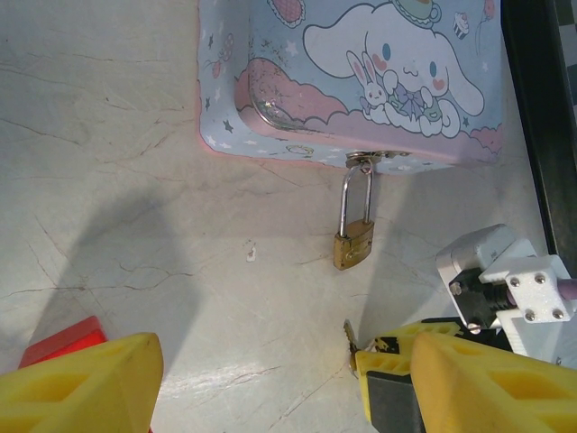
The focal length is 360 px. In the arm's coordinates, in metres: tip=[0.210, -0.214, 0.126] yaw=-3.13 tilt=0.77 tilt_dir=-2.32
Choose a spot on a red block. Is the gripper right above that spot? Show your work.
Red block: pixel (59, 338)
Where the gripper would land: (169, 300)
Gap right in the picture ≈ -0.048 m
Gap up in the picture ≈ -0.010 m
Picture right, in the arm's axes = (cos(yaw), sin(yaw)) = (cos(-3.13), sin(-3.13)) = (-1.000, -0.012)
Picture up, in the arm's axes = (-sin(yaw), cos(yaw)) = (0.012, -1.000)
Move = gap right × picture right + gap up × picture up = -0.048 × (-1.000, -0.012) + (-0.010) × (0.012, -1.000) = (0.048, 0.011) m
New position = tip + move = (0.210, -0.214) + (0.048, 0.011) = (0.258, -0.203) m
Distance to move = √(0.048² + 0.011²) = 0.049 m
Lined up (within 0.02 m)? 0.049 ≥ 0.02, so no
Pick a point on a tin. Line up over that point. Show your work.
Tin: pixel (361, 81)
Where the gripper would land: (169, 300)
Gap right in the picture ≈ 0.062 m
Gap up in the picture ≈ 0.101 m
Picture right, in the arm's axes = (cos(yaw), sin(yaw)) = (cos(-3.13), sin(-3.13)) = (-1.000, -0.012)
Picture up, in the arm's axes = (-sin(yaw), cos(yaw)) = (0.012, -1.000)
Move = gap right × picture right + gap up × picture up = 0.062 × (-1.000, -0.012) + 0.101 × (0.012, -1.000) = (-0.061, -0.102) m
New position = tip + move = (0.210, -0.214) + (-0.061, -0.102) = (0.149, -0.316) m
Distance to move = √((-0.061)² + (-0.102)²) = 0.119 m
Lined up before moving (within 0.02 m)? 0.119 ≥ 0.02, so no
